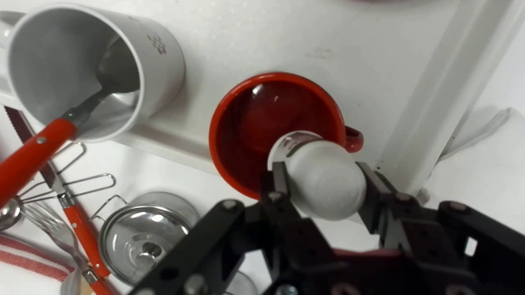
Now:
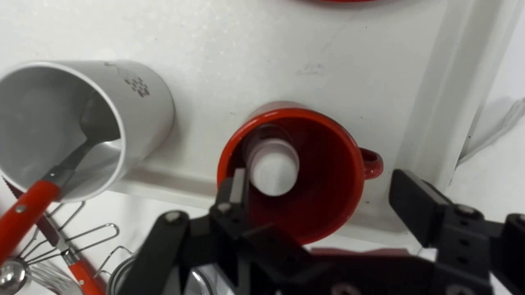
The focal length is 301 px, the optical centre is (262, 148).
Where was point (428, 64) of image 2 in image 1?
[428, 65]
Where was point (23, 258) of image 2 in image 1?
[19, 196]
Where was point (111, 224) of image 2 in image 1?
[109, 175]
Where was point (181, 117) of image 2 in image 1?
[190, 81]
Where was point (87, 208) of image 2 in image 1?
[88, 156]
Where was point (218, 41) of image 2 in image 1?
[236, 13]
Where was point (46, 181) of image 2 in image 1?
[65, 119]
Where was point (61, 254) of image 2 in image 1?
[57, 196]
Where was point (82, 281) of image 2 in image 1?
[75, 224]
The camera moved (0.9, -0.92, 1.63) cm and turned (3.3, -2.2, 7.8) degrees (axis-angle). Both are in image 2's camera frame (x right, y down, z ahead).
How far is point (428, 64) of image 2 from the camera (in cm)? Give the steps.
In image 1: (428, 65)
Lens distortion: small
With the camera's turn undone = (428, 65) rotated by (-3.3, 2.2, -7.8) degrees = (429, 59)
Disparity in y = 59 - 64 = -5 px, too small to triangulate
Depth: about 24.3 cm
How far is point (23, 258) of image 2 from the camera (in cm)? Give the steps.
In image 1: (19, 196)
Lens distortion: small
With the camera's turn undone = (19, 196) rotated by (-3.3, 2.2, -7.8) degrees = (44, 244)
Disparity in x = 44 - 23 = 21 px
Pixels from centre = 44 - 262 = -218 px
Depth = (focal length * move right - pixels from centre * move ahead) / disparity = (301 * 0.9 - (-218) * 1.63) / 21 = (270.9 - (-355.34)) / 21 = 626.24 / 21 = 29.8 cm
